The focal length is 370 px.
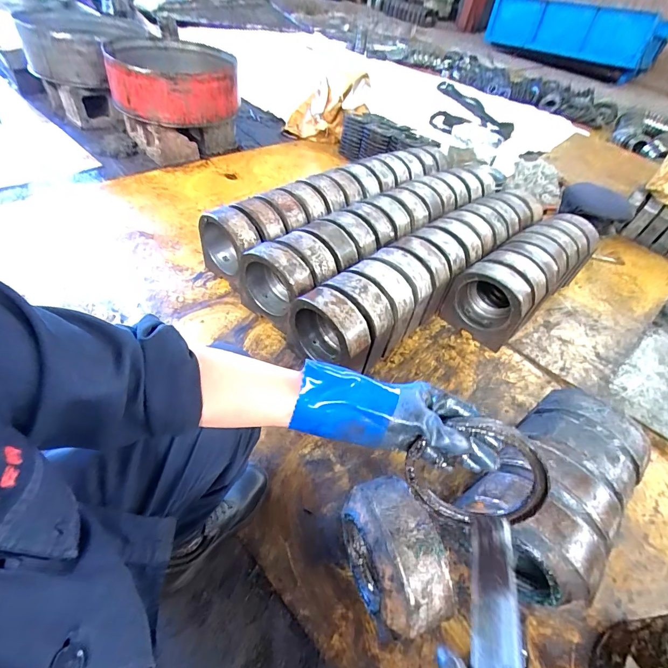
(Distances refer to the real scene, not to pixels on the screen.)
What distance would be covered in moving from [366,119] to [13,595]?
212.2 centimetres

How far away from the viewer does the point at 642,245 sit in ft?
5.80

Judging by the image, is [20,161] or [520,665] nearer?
[520,665]

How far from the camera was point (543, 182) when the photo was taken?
78.46 inches

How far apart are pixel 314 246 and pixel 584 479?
825mm

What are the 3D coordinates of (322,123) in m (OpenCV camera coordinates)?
(-0.058, -1.110, 1.923)

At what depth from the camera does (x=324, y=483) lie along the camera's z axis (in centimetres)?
84.1

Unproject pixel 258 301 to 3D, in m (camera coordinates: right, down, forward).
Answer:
(-0.233, -0.100, 1.135)

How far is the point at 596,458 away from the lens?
69.4 centimetres

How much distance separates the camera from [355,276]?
0.97 m

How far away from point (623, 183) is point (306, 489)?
2.37m

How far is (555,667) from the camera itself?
2.210 feet

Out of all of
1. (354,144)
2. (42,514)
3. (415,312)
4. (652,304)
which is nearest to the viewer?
(42,514)

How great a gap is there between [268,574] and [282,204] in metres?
1.00

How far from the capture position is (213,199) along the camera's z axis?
1.54 meters

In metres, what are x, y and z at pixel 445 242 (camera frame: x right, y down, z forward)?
(0.360, -0.297, 1.183)

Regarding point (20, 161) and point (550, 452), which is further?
point (20, 161)

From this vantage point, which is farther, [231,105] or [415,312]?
[231,105]

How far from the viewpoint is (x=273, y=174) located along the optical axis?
5.601 feet

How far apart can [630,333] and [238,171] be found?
1692 mm

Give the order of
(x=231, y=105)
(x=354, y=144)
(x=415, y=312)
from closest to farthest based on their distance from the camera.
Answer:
(x=415, y=312)
(x=231, y=105)
(x=354, y=144)

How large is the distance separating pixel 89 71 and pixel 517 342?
1962 mm

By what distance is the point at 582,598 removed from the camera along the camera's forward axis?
23.11 inches
